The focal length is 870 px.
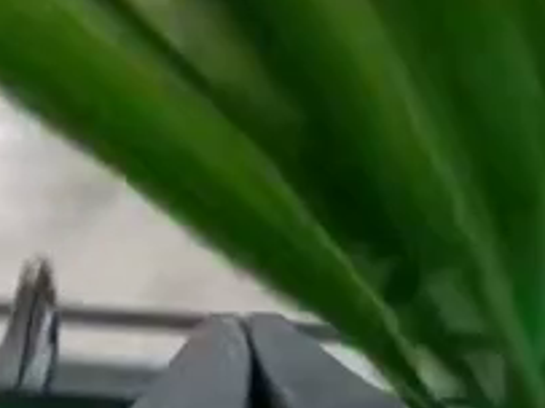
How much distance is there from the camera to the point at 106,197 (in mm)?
2335

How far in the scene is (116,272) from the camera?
200.3cm

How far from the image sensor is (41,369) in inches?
13.14

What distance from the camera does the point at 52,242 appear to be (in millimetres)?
2084

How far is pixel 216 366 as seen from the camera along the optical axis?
0.088 metres

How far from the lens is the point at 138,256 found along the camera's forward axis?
81.78 inches

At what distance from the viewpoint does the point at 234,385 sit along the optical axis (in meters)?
0.084
